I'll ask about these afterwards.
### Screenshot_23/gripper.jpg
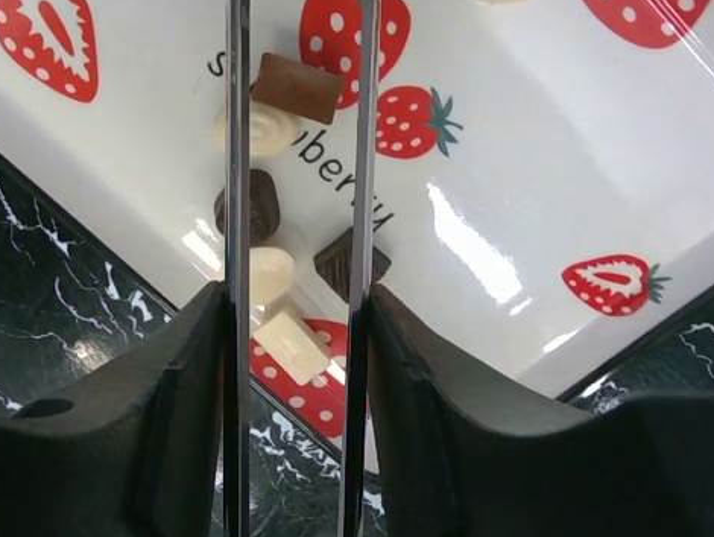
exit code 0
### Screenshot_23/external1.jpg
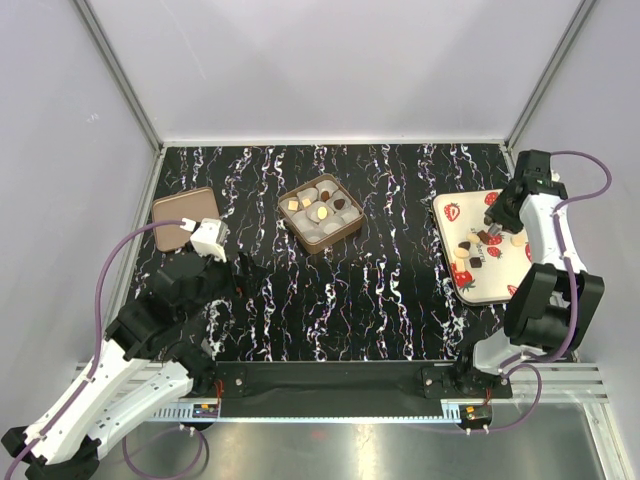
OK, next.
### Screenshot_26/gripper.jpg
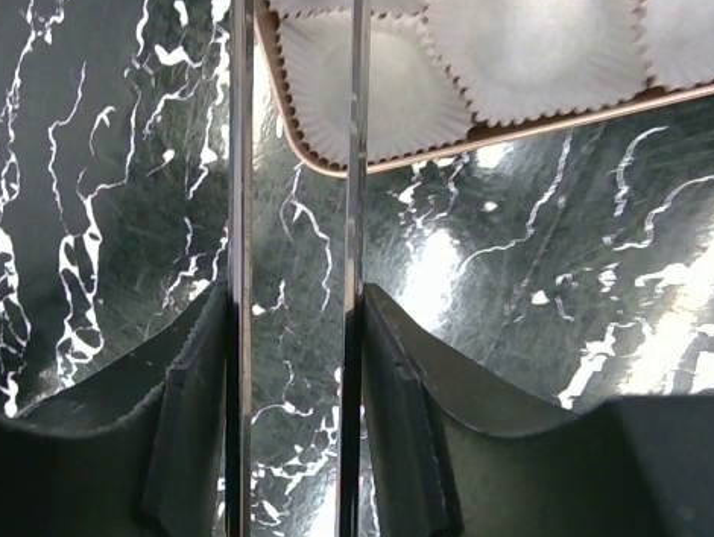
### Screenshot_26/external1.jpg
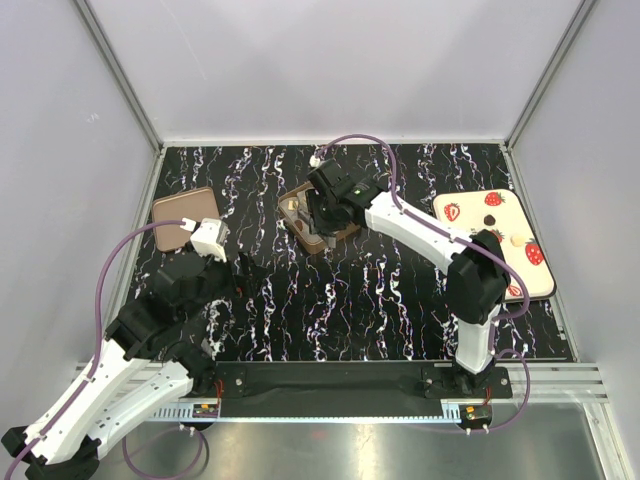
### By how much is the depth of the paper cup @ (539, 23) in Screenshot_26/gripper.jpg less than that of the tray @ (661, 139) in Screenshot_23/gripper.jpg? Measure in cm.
3.9 cm

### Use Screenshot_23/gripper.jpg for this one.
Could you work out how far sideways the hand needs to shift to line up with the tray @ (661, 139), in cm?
right 15.5 cm

